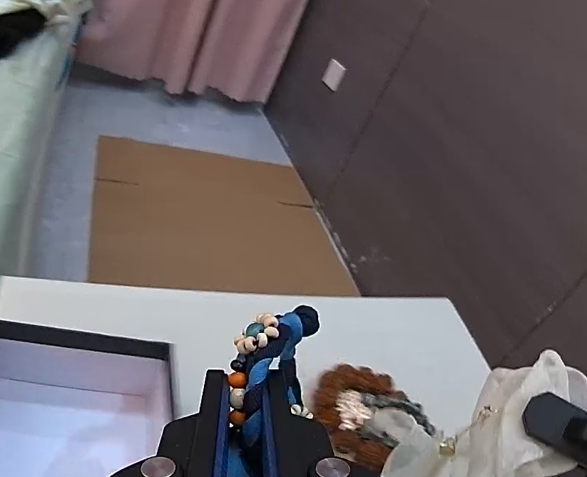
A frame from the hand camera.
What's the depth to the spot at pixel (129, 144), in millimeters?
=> 1264
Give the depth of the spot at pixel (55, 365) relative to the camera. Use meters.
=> 0.206
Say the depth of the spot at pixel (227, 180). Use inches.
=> 51.8
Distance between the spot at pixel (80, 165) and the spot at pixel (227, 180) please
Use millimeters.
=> 440
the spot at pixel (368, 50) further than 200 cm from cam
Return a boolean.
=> False
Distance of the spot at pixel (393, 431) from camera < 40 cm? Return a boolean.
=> True
